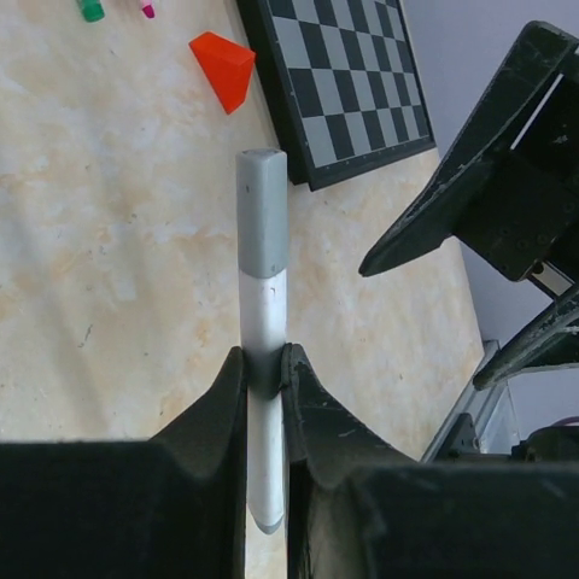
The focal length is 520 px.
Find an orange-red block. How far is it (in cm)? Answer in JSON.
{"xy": [227, 59], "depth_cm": 31.7}
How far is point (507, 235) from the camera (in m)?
0.241
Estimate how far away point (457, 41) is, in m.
0.701
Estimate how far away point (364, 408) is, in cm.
42.7
